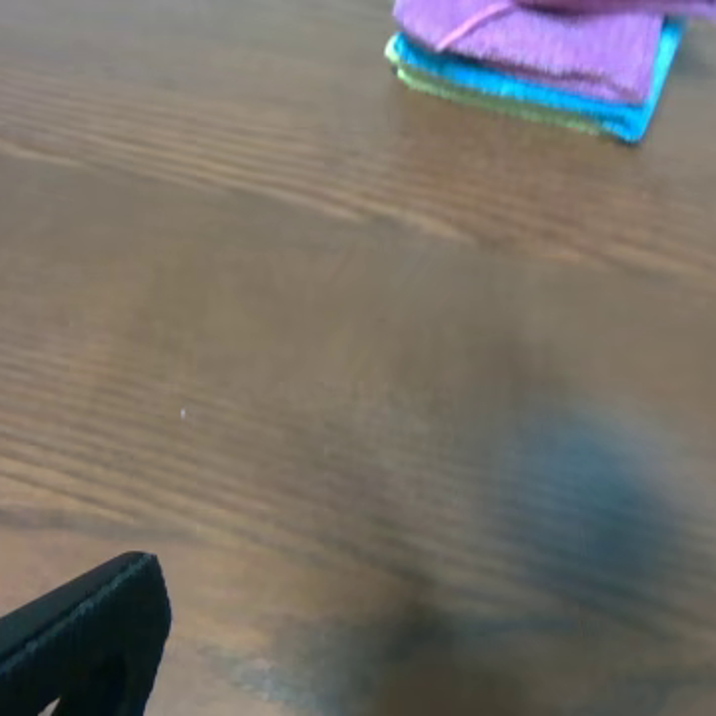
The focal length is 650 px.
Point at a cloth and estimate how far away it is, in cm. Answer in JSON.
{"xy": [581, 52], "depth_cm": 35.6}
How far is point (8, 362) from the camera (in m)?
0.277
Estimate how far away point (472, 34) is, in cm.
35.2
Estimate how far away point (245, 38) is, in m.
0.438
